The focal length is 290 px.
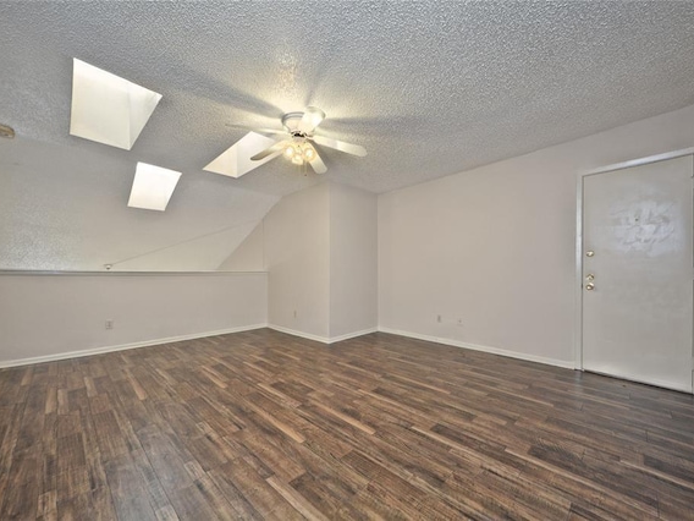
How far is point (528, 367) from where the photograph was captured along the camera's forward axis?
3228 millimetres

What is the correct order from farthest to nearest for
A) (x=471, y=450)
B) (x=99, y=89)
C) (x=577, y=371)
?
(x=577, y=371) → (x=99, y=89) → (x=471, y=450)

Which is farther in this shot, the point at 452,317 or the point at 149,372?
the point at 452,317

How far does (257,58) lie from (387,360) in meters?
3.14

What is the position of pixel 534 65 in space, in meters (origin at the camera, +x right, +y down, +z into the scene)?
(1.23, -1.28, 1.96)

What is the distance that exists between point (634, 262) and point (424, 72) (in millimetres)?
2711

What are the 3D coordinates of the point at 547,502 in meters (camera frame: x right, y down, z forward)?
(0.93, 1.13, 1.39)

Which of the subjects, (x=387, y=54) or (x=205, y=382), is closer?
(x=387, y=54)

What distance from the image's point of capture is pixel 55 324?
3491mm

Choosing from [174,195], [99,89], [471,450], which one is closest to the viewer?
[471,450]

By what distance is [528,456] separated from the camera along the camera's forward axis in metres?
1.72

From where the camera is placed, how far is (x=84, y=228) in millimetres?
3823

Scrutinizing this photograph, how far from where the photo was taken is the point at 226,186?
4.39m

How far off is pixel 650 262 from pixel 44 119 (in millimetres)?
5593

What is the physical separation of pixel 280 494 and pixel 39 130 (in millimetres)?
3673

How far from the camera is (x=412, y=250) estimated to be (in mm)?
4630

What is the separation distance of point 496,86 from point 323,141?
1372 millimetres

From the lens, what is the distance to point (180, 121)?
8.42ft

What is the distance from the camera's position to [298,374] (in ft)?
9.91

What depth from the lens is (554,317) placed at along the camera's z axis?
3314 mm

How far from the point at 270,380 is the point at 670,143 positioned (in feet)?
13.9

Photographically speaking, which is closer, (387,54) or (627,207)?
(387,54)

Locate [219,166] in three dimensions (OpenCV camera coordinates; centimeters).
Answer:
(-167, -122, 379)
